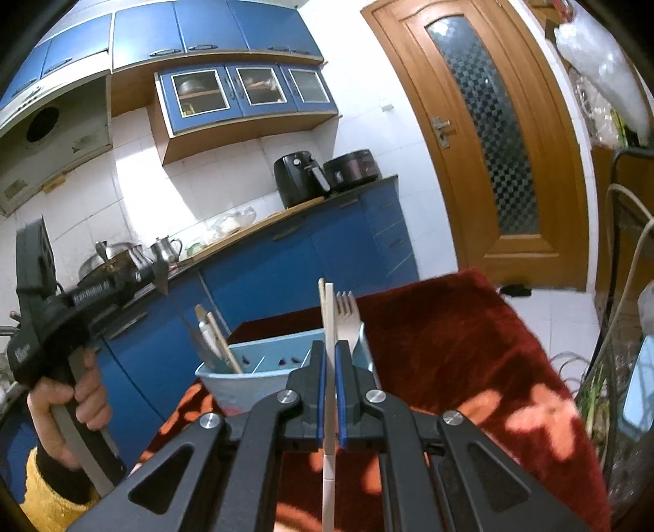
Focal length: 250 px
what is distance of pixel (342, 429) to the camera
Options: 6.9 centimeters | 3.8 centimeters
6.9 centimeters
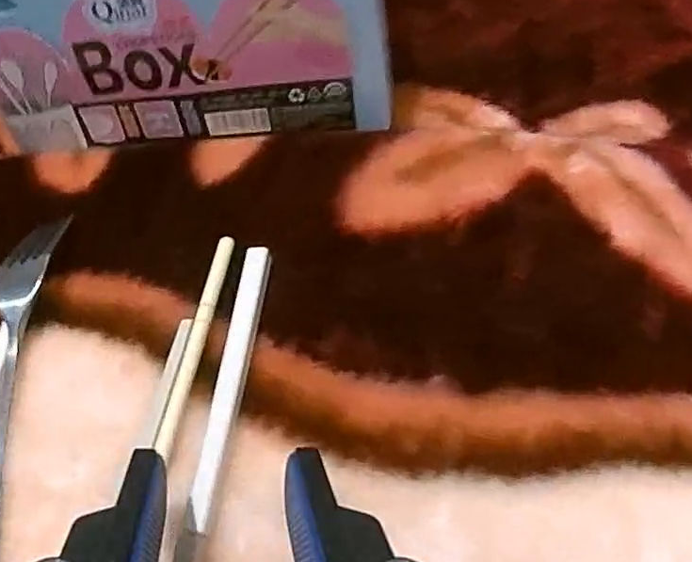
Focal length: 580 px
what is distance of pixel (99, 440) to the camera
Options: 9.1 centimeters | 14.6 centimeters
14.6 centimeters
